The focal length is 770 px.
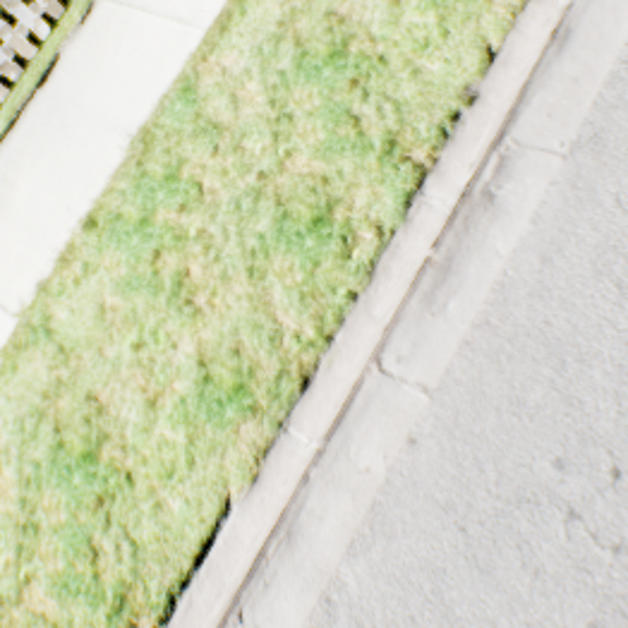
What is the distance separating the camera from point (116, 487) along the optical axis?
13.6 ft

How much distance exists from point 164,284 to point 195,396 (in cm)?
71

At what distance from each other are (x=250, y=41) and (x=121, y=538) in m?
2.98

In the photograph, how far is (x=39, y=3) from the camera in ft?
17.6

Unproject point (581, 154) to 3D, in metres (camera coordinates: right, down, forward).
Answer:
(1.30, -0.81, 3.79)

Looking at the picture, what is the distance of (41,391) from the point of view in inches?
178

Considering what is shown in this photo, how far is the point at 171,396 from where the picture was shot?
4173 millimetres

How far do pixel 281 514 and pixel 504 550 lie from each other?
104 centimetres

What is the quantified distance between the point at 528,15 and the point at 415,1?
0.67 metres

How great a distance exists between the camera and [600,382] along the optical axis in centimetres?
350

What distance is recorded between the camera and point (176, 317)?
430 centimetres

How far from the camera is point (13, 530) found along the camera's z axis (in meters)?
4.33

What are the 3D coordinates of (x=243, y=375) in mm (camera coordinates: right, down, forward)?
(-380, 287, 4043)

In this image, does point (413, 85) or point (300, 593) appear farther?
point (413, 85)

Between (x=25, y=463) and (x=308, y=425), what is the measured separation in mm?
1737

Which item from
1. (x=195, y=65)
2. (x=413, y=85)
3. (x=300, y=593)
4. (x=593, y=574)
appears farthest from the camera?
(x=195, y=65)

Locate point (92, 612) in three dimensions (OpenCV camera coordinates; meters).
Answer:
(-1.12, 1.44, 4.01)

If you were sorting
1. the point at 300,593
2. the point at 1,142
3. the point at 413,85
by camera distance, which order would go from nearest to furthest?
the point at 300,593
the point at 413,85
the point at 1,142

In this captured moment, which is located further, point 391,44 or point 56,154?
point 56,154

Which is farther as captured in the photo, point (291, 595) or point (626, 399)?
point (291, 595)

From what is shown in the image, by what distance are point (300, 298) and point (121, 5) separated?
2832 millimetres

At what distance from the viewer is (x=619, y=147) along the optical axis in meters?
3.73

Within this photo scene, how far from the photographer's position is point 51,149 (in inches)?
201
